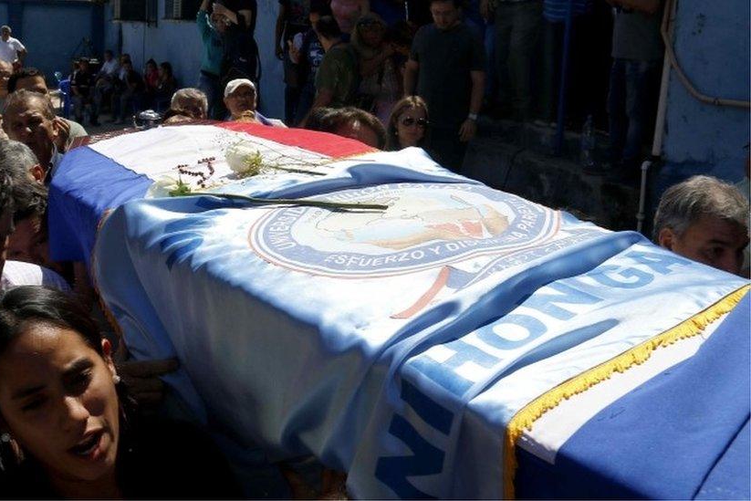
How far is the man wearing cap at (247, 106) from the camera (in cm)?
574.2
